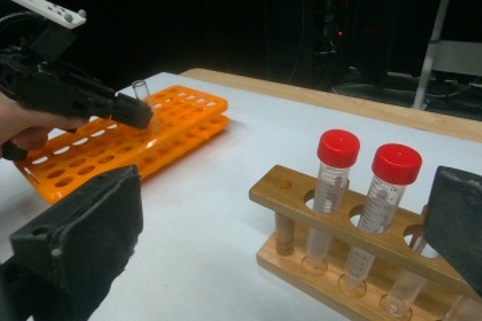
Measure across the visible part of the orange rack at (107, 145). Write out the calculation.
Physical size ≈ 23.7 cm
Edges: (34, 186), (225, 102)
Size in the image = sqrt((225 - 34)^2 + (186 - 102)^2) = 209 px
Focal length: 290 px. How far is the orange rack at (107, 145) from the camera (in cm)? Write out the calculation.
Distance from the camera = focal length * physical size / size in the image = 290 * 23.7 / 209 = 32.9 cm
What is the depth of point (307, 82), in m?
1.671
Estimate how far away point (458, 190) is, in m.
0.073
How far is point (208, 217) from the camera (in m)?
0.295
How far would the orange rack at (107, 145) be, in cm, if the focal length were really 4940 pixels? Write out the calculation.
Distance from the camera = focal length * physical size / size in the image = 4940 * 23.7 / 209 = 560.2 cm
